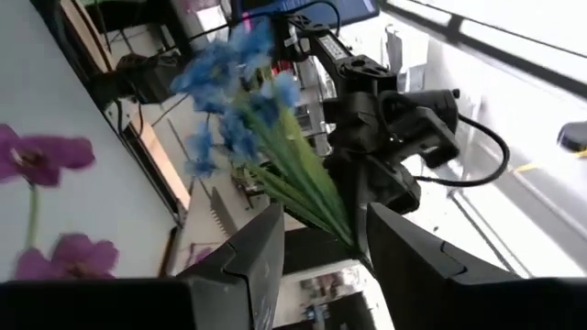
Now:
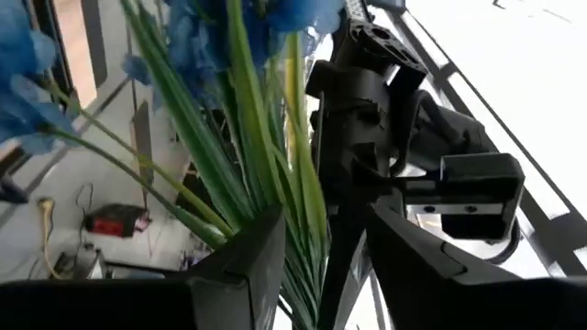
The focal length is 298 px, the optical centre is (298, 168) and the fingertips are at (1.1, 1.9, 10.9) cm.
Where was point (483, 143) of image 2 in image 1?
[450, 105]
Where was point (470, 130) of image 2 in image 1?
[437, 101]
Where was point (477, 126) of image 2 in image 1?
[444, 95]
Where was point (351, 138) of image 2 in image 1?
[349, 139]
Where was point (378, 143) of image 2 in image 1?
[369, 133]
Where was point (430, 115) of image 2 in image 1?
[402, 102]
